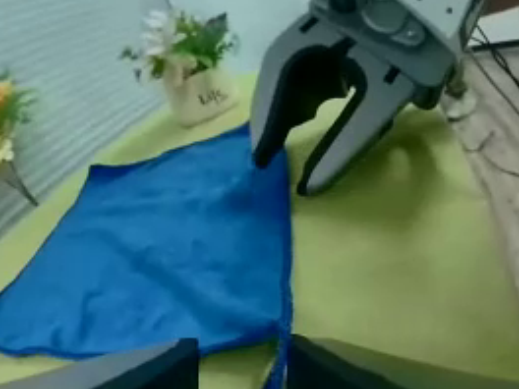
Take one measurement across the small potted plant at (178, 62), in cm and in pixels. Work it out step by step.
True size ≈ 16.4 cm
Endpoints: (176, 116), (180, 12)
Apparent size = √((180 - 176)² + (116 - 12)²) = 104 px
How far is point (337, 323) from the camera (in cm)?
12.1
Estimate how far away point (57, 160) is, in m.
0.54
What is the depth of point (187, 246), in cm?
19.4
